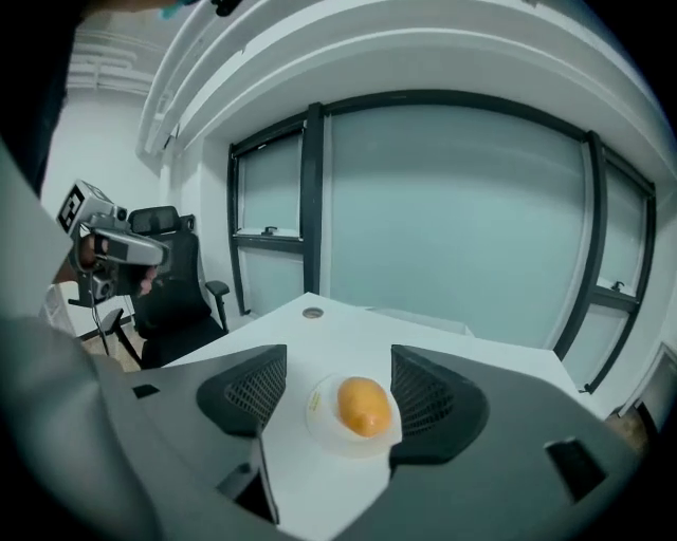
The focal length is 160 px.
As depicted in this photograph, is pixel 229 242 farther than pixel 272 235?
Yes

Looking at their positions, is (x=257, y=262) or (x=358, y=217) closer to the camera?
(x=358, y=217)

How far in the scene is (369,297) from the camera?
0.996 meters

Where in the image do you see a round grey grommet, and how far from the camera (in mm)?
[312, 312], 514 mm

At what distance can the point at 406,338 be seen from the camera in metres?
0.399

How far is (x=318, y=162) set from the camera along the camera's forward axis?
2.768ft

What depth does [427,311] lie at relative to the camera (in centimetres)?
84.9

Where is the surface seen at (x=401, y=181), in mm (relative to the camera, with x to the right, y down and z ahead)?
(332, -454, 744)

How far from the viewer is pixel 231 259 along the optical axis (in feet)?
4.711

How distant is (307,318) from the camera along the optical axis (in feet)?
1.571

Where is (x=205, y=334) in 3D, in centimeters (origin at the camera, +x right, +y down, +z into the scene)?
(-76.1, 38.5, 72.7)

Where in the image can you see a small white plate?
(324, 423)

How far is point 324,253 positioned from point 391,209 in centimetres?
49.6

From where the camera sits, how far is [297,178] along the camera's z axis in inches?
38.88

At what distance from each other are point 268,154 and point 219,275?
3.867 ft

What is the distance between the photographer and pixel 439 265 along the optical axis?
76.5cm

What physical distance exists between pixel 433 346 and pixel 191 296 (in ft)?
3.971

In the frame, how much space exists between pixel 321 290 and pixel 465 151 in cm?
119.5

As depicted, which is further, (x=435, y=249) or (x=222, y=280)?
(x=222, y=280)
